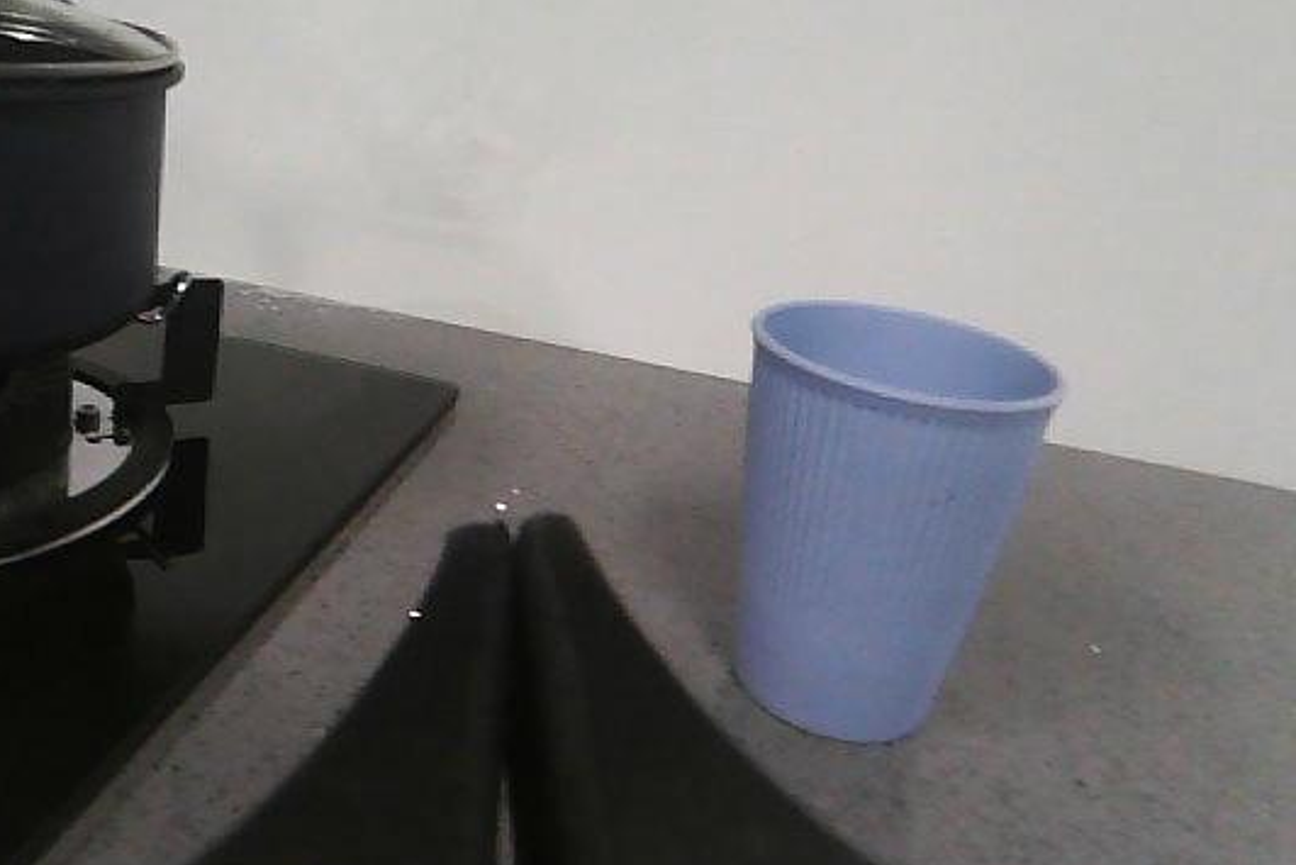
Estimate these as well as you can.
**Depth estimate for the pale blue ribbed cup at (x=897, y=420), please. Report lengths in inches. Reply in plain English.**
The pale blue ribbed cup at (x=897, y=420) lies at roughly 11 in from the camera.

